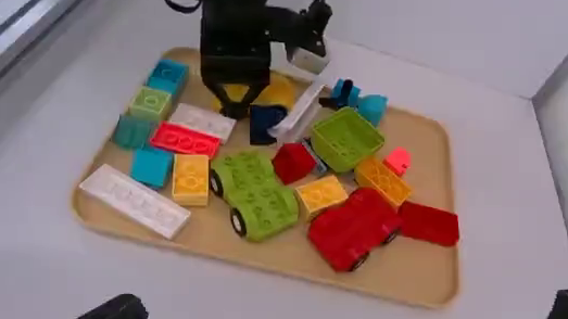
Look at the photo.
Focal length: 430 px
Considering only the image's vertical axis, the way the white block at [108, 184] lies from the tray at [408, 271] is up.
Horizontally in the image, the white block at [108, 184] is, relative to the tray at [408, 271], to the left.
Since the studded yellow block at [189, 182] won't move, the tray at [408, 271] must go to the left in the image to meet it.
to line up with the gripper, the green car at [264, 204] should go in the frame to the right.
